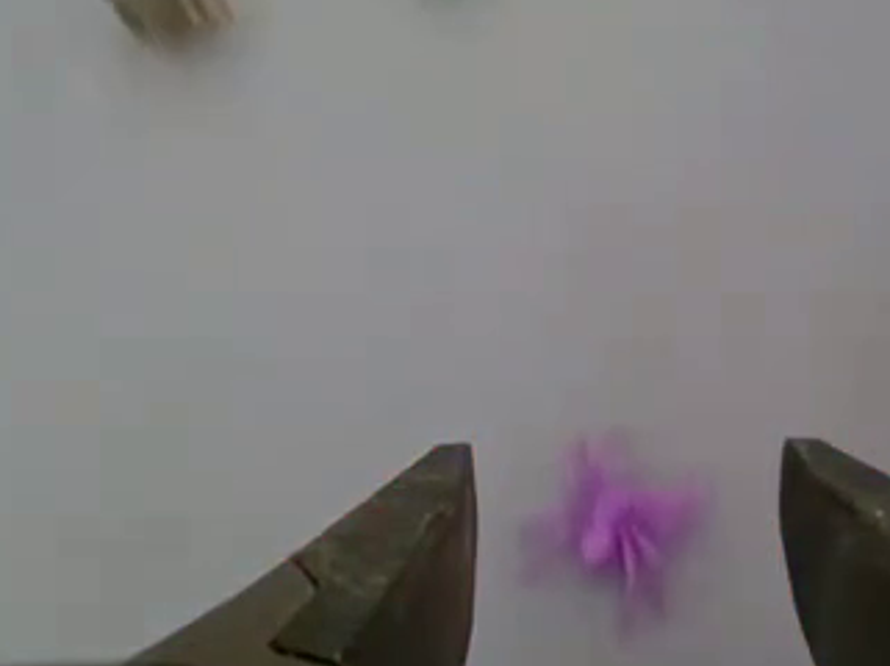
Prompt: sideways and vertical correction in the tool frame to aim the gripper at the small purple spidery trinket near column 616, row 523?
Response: right: 4 mm and down: 30 mm

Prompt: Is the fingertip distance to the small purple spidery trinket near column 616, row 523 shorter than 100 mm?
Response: yes

